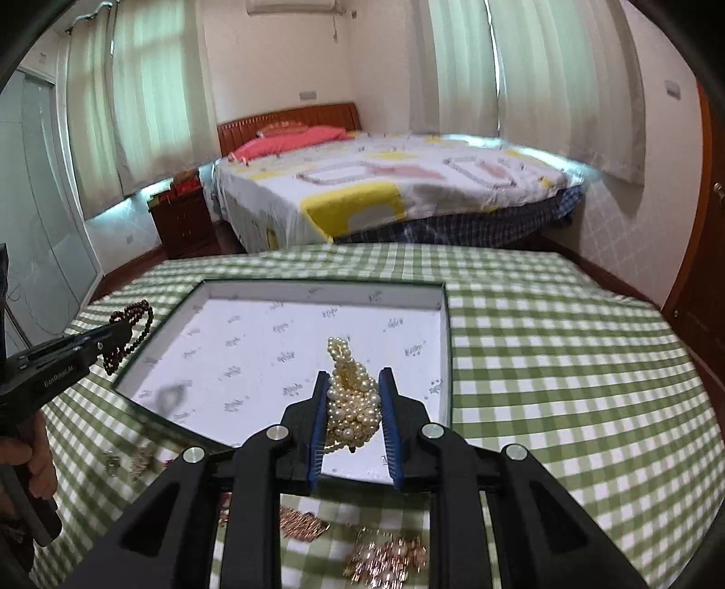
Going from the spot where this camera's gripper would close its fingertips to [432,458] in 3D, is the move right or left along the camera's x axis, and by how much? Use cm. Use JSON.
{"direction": "right", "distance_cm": 2.0}

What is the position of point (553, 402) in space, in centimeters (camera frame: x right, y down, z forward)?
(18.1, 8.1, 19.2)

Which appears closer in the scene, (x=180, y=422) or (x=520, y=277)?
(x=180, y=422)

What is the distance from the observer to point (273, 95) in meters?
1.898

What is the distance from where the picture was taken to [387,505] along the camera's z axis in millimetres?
154

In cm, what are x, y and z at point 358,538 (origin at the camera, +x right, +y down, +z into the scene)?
(0.4, 14.9, 13.7)

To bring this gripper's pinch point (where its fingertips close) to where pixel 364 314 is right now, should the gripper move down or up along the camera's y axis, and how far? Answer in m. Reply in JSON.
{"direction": "up", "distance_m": 0.034}

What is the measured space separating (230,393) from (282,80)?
2794 mm

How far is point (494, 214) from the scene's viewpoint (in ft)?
2.375

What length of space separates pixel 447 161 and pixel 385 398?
96.6 centimetres

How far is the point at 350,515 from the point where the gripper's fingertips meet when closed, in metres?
0.104

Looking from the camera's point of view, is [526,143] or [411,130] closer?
[526,143]

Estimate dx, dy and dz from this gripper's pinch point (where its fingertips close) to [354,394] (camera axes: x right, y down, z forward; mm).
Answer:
(0, -2, -16)

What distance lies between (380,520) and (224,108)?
2732 millimetres

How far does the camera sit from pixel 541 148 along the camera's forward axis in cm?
102.1

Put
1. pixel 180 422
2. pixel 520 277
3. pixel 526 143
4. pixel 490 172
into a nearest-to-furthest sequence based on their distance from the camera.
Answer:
pixel 180 422, pixel 520 277, pixel 490 172, pixel 526 143

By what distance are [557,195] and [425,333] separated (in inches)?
45.45

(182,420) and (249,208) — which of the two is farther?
(249,208)

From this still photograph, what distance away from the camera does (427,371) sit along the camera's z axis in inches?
9.47

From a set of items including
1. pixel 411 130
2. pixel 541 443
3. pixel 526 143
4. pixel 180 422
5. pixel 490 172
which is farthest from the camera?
pixel 411 130

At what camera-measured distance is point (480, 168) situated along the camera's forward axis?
2.634 ft

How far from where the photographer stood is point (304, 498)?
0.536 ft

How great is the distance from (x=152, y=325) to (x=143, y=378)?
12.5 cm

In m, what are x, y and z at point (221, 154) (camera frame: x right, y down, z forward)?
(-1.101, -1.325, 1.875)

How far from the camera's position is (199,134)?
167.3 cm

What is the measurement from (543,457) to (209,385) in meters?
0.313

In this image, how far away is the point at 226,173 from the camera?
1351 mm
